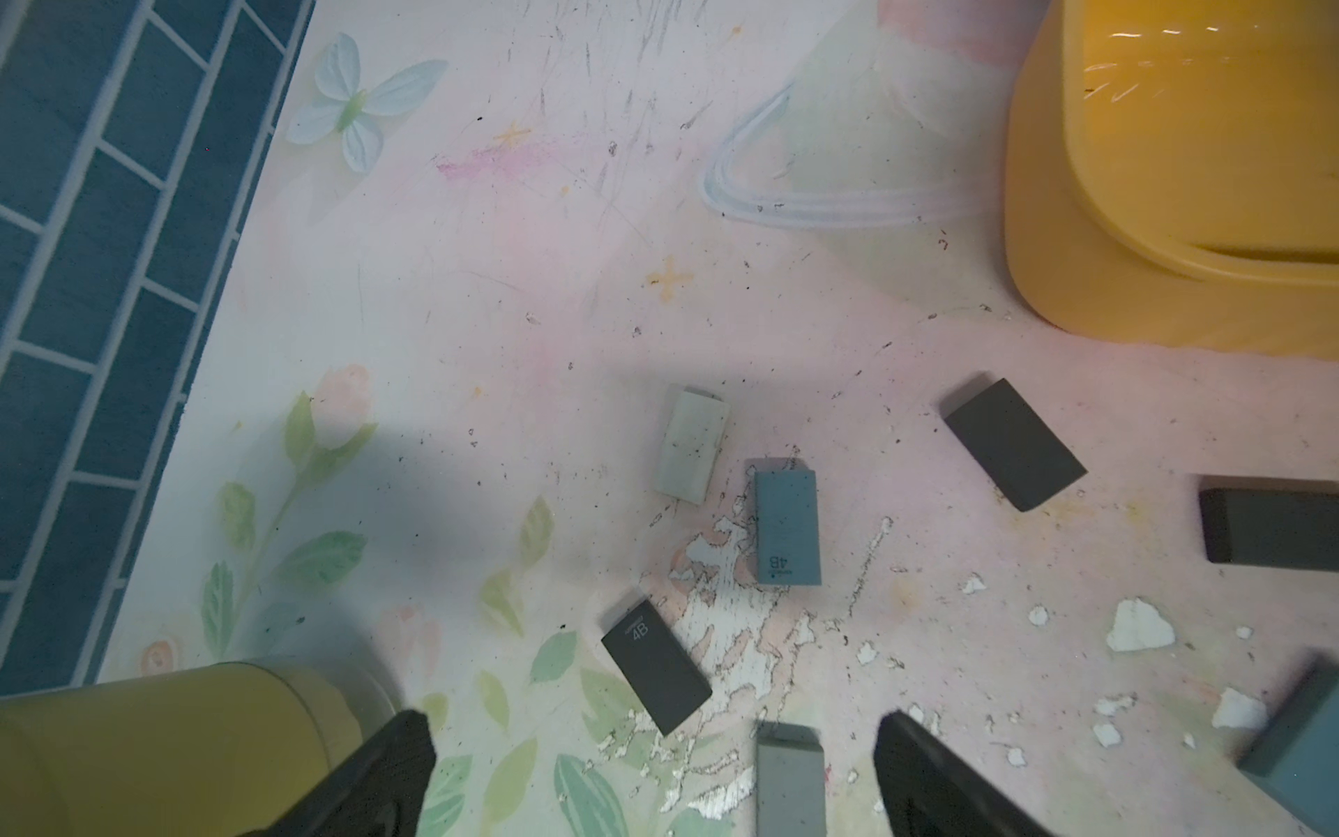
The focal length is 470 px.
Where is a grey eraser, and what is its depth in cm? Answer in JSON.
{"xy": [790, 776], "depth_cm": 17.4}
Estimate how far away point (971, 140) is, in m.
0.219
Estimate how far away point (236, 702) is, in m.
0.162
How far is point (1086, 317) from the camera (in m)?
0.174
